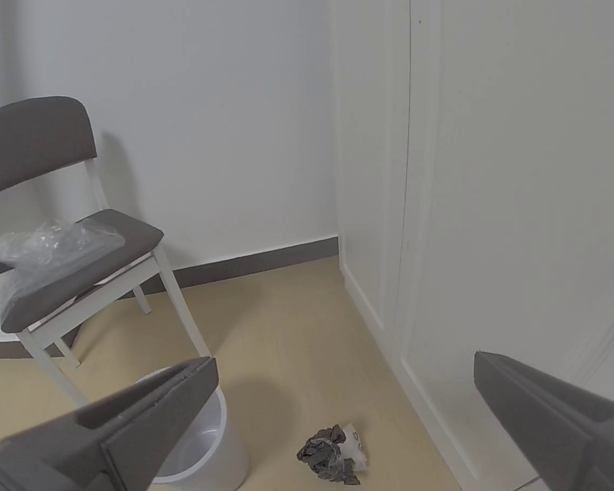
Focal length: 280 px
- At what distance from the camera does pixel (302,256) appear? [centimetres] Leave out the unit.
= 118.7
- Pixel (440,341) — depth? [centimetres] Leave out the unit.
= 42.1
- How far from pixel (237,138) is pixel (407,277)? [centimetres] Leave out the unit.
= 70.6
- Given pixel (348,343) and pixel (407,277), return the one closer to the camera.
= pixel (407,277)
